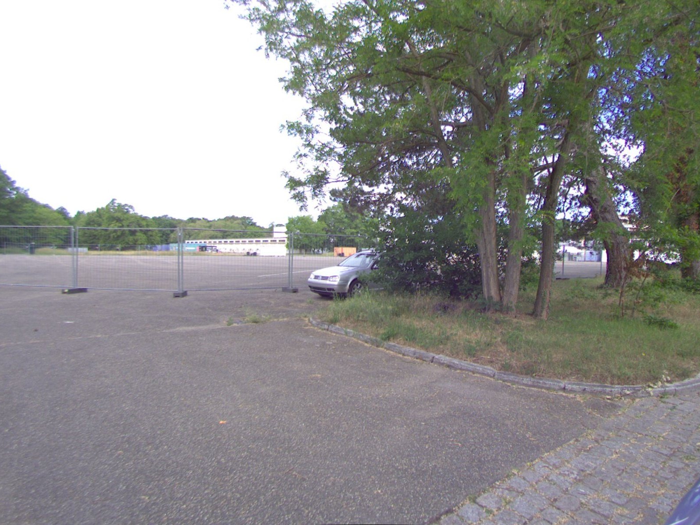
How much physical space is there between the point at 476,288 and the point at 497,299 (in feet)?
4.81

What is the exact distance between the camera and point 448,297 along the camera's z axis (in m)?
9.72

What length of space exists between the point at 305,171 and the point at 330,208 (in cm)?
115

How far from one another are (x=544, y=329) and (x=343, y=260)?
7725 mm

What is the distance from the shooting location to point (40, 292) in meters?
13.7

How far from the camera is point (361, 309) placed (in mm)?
8653

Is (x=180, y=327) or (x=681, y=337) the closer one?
(x=681, y=337)

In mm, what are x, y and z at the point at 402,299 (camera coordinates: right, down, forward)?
(1112, 744, 9098)

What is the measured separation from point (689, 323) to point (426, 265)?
5.62 m

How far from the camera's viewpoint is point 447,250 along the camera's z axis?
33.1ft

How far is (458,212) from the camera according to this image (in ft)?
20.1

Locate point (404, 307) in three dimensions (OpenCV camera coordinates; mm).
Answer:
(1105, 885, 8782)

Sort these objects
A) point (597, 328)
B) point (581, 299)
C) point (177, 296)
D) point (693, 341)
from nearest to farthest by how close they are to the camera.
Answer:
point (693, 341) < point (597, 328) < point (581, 299) < point (177, 296)

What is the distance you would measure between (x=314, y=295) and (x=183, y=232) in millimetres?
4320

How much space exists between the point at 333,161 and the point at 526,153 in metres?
6.05

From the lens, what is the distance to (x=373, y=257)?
467 inches

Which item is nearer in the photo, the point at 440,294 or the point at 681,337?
the point at 681,337

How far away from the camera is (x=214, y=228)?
537 inches

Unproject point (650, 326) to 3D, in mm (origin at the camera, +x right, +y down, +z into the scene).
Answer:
(5164, 1057, 7248)

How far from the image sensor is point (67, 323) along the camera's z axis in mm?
8575

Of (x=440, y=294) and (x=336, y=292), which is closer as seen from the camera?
(x=440, y=294)

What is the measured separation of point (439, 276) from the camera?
10912mm

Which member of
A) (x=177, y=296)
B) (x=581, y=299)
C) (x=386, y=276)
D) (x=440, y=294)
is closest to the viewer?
(x=440, y=294)
